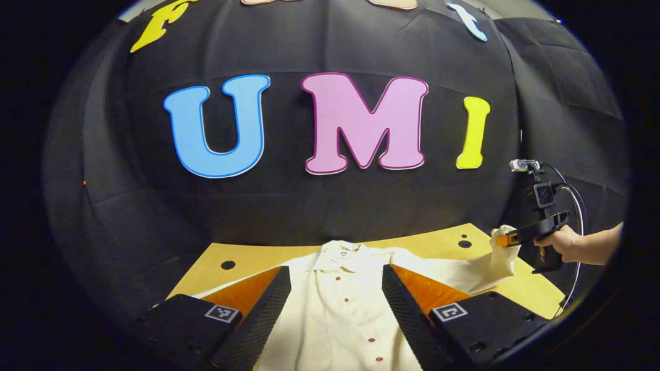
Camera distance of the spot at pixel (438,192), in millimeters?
~597 mm

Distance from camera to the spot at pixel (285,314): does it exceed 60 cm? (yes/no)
no

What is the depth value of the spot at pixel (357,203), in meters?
~0.597 m

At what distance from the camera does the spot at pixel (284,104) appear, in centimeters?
~46.0 cm

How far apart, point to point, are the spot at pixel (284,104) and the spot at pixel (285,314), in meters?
~0.594 m

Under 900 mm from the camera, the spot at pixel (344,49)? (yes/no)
yes

